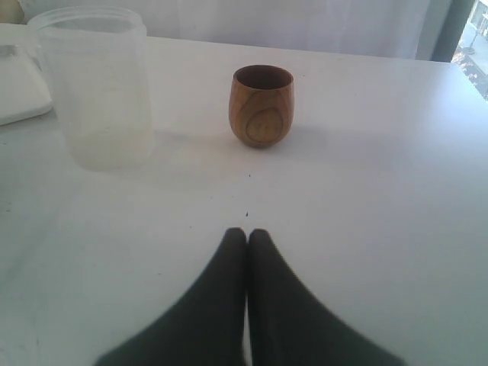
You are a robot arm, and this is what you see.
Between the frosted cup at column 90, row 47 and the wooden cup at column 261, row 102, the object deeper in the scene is the wooden cup.
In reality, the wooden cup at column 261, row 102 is 76 millimeters wide.
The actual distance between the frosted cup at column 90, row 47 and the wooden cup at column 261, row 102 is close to 181 millimeters.
